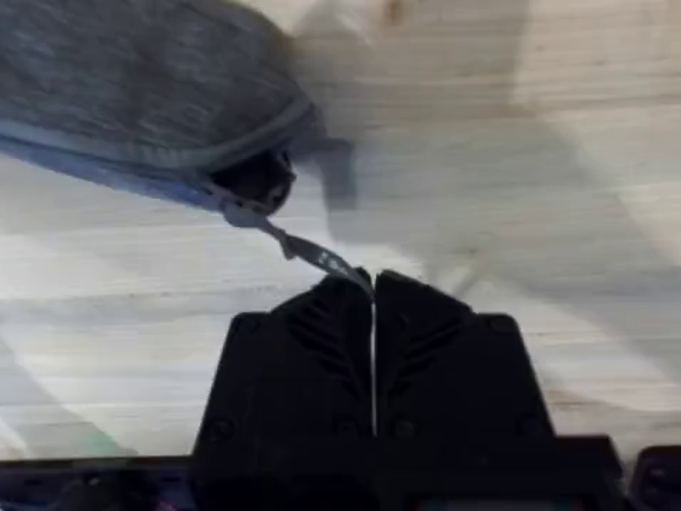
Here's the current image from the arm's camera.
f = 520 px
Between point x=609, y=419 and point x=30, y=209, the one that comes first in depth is point x=30, y=209.
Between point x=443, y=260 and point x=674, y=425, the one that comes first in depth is point x=443, y=260.
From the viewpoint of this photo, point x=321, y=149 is two hundred sixty-two millimetres away.
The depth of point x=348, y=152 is two hundred sixty-two millimetres.
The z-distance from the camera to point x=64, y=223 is three hundred millimetres.
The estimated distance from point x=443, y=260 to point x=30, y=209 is two hundred thirty-one millimetres.
